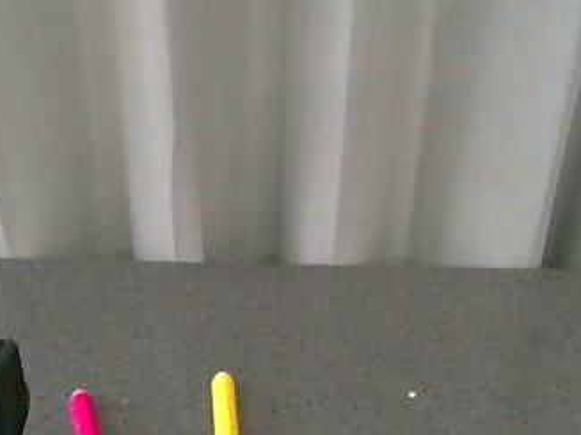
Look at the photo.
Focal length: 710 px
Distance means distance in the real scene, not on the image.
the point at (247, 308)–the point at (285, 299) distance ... 33mm.
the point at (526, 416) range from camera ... 493mm.
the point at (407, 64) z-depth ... 584mm.
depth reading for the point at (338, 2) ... 527mm.
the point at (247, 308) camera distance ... 588mm.
